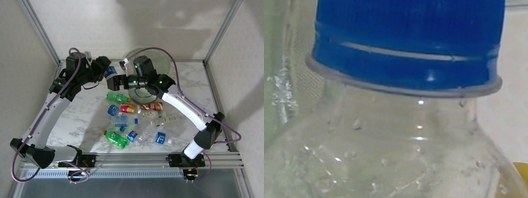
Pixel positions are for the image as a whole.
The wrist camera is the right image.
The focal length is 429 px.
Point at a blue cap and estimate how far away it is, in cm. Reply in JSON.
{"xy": [409, 16], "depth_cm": 7.6}
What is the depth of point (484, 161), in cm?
8.4
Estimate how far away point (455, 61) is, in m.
0.08
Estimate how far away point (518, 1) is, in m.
0.86
